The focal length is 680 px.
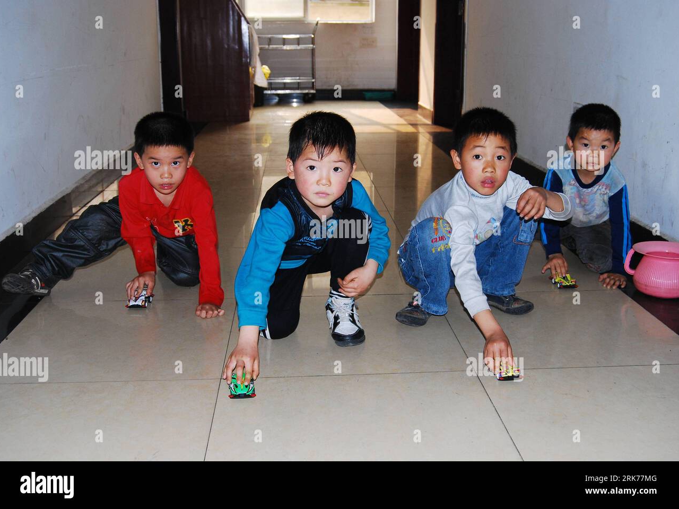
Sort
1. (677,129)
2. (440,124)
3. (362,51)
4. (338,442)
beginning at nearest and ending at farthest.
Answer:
1. (338,442)
2. (677,129)
3. (440,124)
4. (362,51)

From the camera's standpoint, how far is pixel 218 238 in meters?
2.72

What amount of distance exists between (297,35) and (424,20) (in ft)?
5.62

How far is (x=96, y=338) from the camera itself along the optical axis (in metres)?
1.83

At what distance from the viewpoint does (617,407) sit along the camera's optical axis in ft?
4.84

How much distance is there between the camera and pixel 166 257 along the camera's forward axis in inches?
87.8

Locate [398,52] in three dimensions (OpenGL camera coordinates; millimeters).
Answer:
(739, 2530, -8525)

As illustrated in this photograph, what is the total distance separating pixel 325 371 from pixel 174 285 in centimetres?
78

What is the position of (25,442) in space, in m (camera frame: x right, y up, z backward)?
(-0.62, -0.37, -1.35)

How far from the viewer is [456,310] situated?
6.66 ft

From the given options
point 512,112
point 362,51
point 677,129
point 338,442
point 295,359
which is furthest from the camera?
point 362,51

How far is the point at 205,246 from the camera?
6.36 ft

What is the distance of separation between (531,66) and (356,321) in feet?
8.03

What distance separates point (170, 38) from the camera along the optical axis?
5.81m

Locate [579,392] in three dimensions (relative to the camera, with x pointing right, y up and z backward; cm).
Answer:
(54, -31, -154)

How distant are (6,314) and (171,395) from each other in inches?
29.0

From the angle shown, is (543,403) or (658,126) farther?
(658,126)

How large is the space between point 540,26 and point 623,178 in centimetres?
159

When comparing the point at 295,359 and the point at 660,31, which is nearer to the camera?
the point at 295,359

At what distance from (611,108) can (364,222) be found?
4.01 ft

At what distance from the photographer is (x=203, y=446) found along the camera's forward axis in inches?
52.6

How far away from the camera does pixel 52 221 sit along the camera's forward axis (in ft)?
9.00
